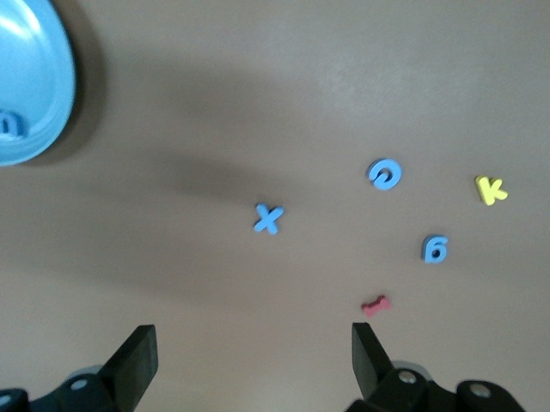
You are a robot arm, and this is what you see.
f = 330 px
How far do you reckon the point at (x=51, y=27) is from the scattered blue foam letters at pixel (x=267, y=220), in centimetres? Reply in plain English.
roughly 26.9 centimeters

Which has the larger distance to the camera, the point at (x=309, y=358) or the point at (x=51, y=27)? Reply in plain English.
Looks like the point at (x=309, y=358).

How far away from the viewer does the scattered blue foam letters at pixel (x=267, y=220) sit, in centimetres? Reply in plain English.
36.4 centimeters from the camera.

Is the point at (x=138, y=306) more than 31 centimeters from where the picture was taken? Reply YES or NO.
YES

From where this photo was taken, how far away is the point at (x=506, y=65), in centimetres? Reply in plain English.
31.2 centimeters, roughly.

